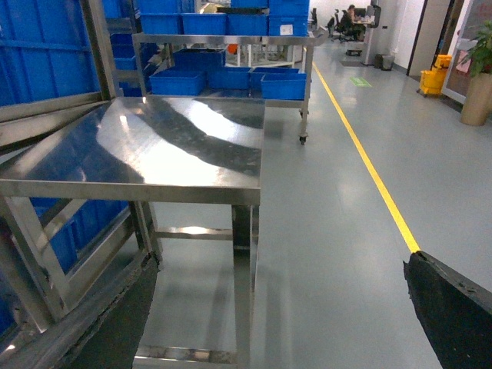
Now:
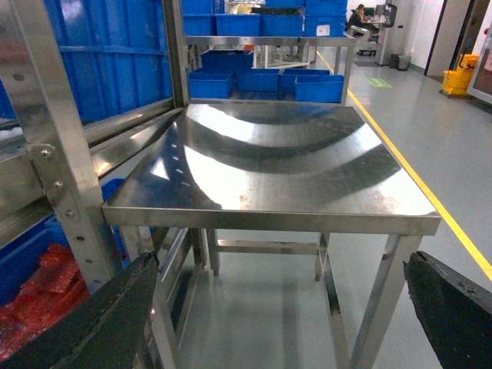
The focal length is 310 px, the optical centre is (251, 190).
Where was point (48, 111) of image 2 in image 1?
out of view
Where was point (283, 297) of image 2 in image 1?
[218, 281]
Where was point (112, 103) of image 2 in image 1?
[22, 93]
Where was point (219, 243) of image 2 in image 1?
[159, 229]
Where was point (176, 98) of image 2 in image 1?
[103, 92]
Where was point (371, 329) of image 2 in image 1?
[237, 294]
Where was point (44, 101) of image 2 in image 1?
out of view
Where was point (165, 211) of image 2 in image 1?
[30, 183]
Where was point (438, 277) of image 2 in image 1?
on the gripper
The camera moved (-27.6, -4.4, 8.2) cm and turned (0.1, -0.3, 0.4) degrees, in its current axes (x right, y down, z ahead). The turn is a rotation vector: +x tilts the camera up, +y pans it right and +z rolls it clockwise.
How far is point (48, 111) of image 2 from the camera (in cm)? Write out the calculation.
Same point in image 1: out of view, so can't triangulate
Depth by eye: about 37.7 cm
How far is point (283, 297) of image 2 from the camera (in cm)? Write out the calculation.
Same point in image 1: (218, 281)
Lens distortion: small
With the camera's turn undone = (218, 281) rotated by (-0.1, 0.3, -0.4) degrees = (220, 282)
Disparity in x = 220 - 283 = -63 px
Pixels from centre = 220 - 251 = -31 px
Depth = (focal length * move right - pixels from centre * move ahead) / disparity = (310 * (-27.6) - (-31) * 8.2) / (-63) = (-8556 - (-254.2)) / (-63) = -8301.8 / (-63) = 131.8 cm
